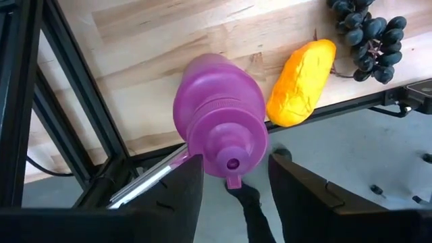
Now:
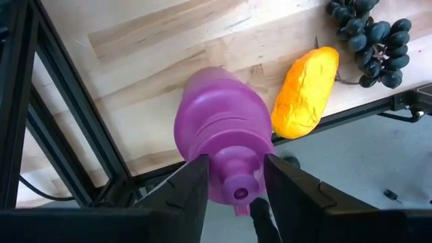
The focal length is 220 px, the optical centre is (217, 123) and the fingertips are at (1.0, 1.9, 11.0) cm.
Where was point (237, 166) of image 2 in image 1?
[231, 140]
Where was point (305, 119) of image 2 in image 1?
[299, 107]
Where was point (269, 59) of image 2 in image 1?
[269, 48]
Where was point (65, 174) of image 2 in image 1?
[66, 152]
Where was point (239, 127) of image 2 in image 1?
[234, 106]
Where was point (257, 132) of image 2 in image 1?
[251, 112]
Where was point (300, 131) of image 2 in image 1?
[294, 120]
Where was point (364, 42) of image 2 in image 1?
[361, 37]
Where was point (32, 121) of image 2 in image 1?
[35, 97]
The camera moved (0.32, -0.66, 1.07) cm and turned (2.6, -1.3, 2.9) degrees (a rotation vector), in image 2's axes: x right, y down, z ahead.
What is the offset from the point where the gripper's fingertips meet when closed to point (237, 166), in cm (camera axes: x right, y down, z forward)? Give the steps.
Same point in image 1: (231, 140)
Lens distortion: small
Corrected for the turn = (231, 140) rotated by (-2.6, 1.3, -2.9) degrees = (237, 149)
Shift in y = 149 - 166 = -17 px
Pixels from centre = 149 - 123 = 26 px
Depth = (focal length * move down - pixels from centre * move ahead) / shift = (220 * (-0.66) - 26 * 1.07) / (-17) = (-145.2 - 27.82) / (-17) = -173.02 / (-17) = 10.2 cm
Right of the camera = (x - centre x) * depth / focal length = (237 - 217) * 10.2 / 220 = 0.9 cm
Down from the camera = (y - centre y) * depth / focal length = (166 - 123) * 10.2 / 220 = 2.0 cm
From the fingertips = (right, down, depth) - fingertips = (0.9, 2.0, 10.2) - (1.0, 1.9, 11.0) = (-0.1, 0.1, -0.8) cm
Would closing now pinch that exact spot? yes
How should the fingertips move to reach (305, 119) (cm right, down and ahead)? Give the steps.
Same point in image 1: (299, 107)
Lens distortion: small
Corrected for the turn = (299, 107) rotated by (-2.6, 1.3, -2.9) degrees = (304, 113)
Shift in y = 113 - 119 = -6 px, too small to triangulate
Depth by eye ≈ 24.9 cm
Right of the camera = (x - centre x) * depth / focal length = (305 - 217) * 24.9 / 220 = 10.0 cm
Down from the camera = (y - centre y) * depth / focal length = (119 - 123) * 24.9 / 220 = -0.5 cm
From the fingertips = (right, down, depth) - fingertips = (10.0, -0.5, 24.9) - (1.0, 1.9, 11.0) = (9.0, -2.4, 13.9) cm
Would closing now pinch that exact spot? no
